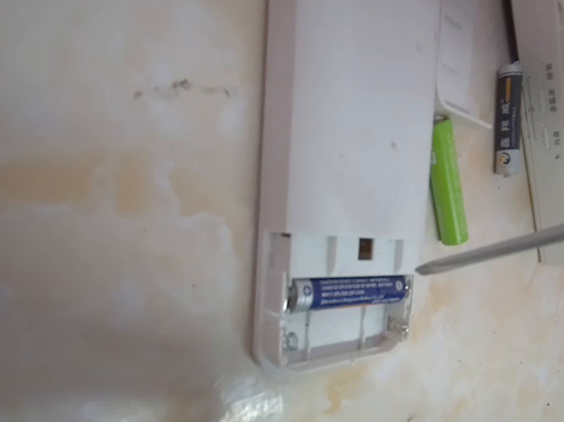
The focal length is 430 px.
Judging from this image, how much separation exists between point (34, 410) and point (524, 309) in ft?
0.679

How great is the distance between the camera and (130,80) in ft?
0.321

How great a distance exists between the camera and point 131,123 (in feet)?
0.321

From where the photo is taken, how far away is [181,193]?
0.340 feet

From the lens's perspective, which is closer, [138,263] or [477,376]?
[138,263]

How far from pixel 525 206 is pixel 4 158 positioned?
0.202 meters

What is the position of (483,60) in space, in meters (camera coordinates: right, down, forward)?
(0.084, -0.058, 0.172)

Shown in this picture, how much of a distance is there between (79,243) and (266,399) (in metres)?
0.059

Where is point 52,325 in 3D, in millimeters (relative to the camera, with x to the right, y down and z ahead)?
(-43, 21, 90)

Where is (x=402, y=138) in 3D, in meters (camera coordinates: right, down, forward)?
(0.034, -0.019, 0.119)

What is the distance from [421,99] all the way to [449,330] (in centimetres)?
9.1

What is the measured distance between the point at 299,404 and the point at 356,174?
0.212ft

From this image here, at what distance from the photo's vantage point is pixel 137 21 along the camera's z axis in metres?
0.099

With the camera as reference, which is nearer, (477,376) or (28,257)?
(28,257)

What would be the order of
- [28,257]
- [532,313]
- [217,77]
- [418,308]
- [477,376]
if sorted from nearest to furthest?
[28,257], [217,77], [418,308], [477,376], [532,313]

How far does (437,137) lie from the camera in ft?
0.476

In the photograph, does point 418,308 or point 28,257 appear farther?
point 418,308

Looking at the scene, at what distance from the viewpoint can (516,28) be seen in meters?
0.176

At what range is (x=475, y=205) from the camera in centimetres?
17.2

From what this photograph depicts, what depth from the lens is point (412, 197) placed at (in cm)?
12.1

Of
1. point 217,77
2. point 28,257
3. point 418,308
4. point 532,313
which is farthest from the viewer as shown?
point 532,313

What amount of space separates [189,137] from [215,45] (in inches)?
0.84

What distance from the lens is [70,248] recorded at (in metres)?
0.091
